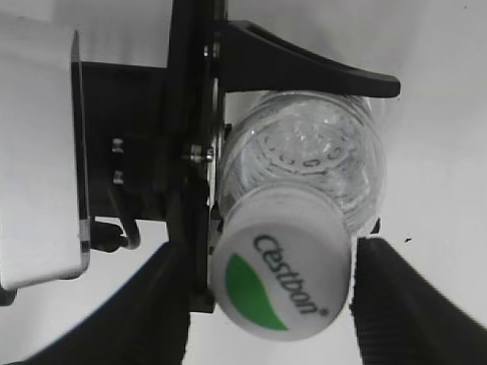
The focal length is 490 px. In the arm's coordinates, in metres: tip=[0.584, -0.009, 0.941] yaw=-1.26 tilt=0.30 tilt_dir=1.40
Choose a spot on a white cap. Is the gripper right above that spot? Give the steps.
White cap: at (278, 275)
Where the gripper would land: (273, 276)
Gap right in the image ≈ 0.005 m
Gap up in the image ≈ 0.008 m
Image right, in the arm's axes = (cos(yaw), sin(yaw)) = (cos(-1.26), sin(-1.26)) = (0.306, -0.952)
Image up, in the arm's axes = (-sin(yaw), cos(yaw)) = (0.952, 0.306)
Move = gap right * image right + gap up * image up = 0.005 * (0.306, -0.952) + 0.008 * (0.952, 0.306) = (0.009, -0.002) m
Goal = tip + move = (0.584, -0.009) + (0.009, -0.002) = (0.593, -0.011) m
Distance to move = sqrt(0.009^2 + (-0.002)^2) = 0.009 m
Lined up (within 0.02 m)? 0.009 < 0.02, so yes
